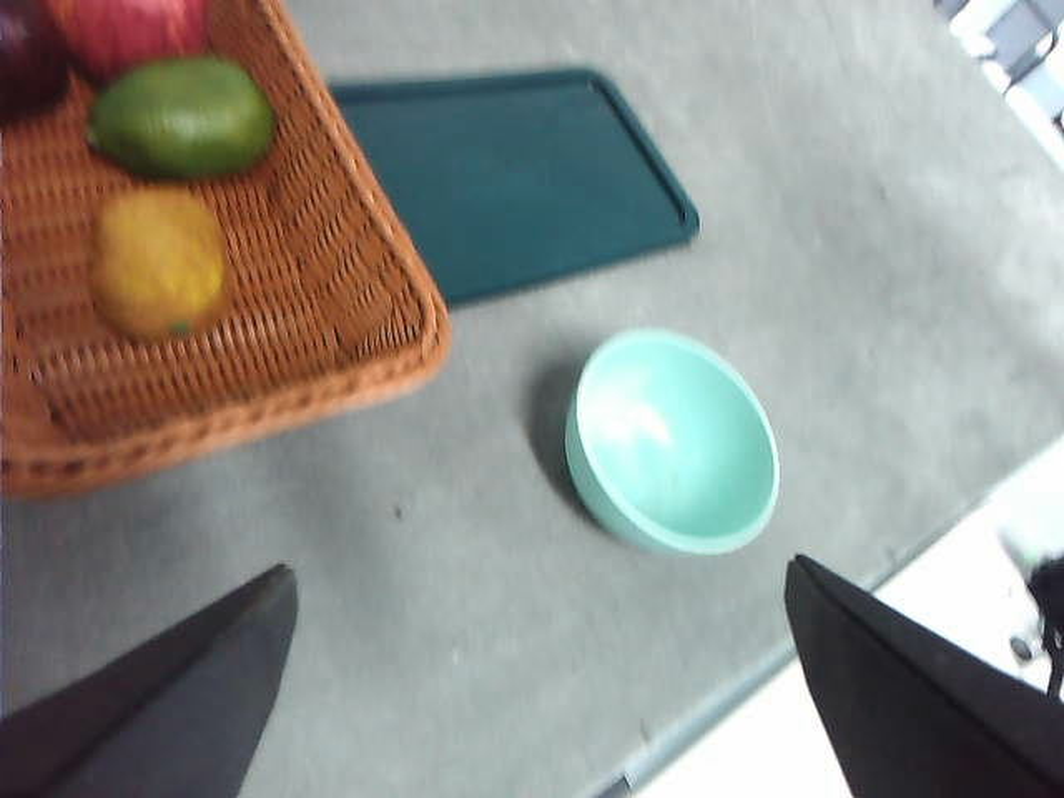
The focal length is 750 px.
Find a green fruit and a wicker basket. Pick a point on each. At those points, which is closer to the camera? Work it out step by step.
Green fruit: pixel (183, 117), depth ≈ 34.8 cm
Wicker basket: pixel (334, 325), depth ≈ 38.6 cm
Depths: 34.8 < 38.6
Closer to the camera: green fruit
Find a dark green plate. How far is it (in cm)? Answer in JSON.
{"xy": [522, 178], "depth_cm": 50.3}
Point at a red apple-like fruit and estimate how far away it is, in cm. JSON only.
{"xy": [112, 34], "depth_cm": 34.8}
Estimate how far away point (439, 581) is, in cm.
35.9
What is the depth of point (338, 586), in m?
0.339
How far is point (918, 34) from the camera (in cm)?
88.7
